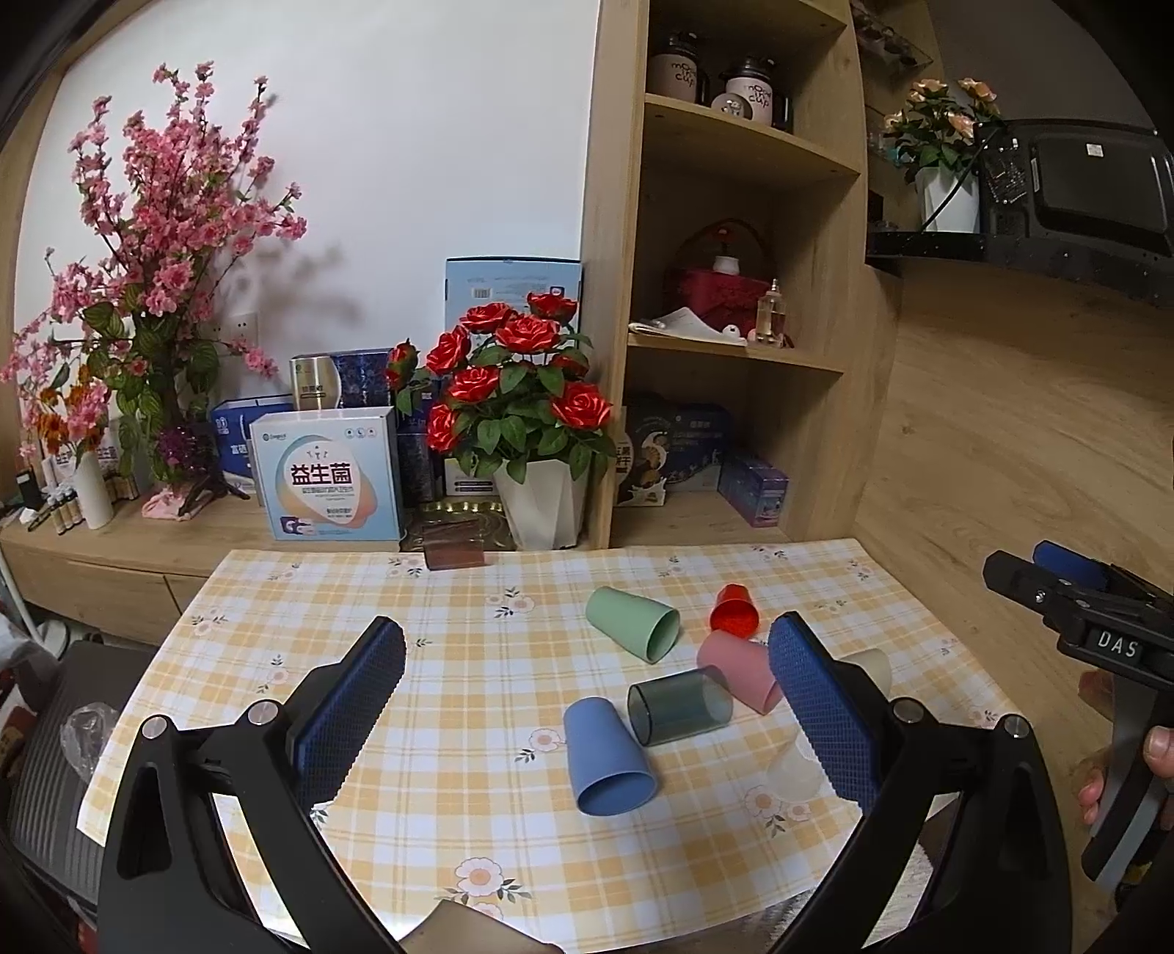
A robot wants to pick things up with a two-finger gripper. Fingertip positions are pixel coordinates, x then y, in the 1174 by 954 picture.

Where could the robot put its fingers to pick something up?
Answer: [[552, 757], [643, 742]]

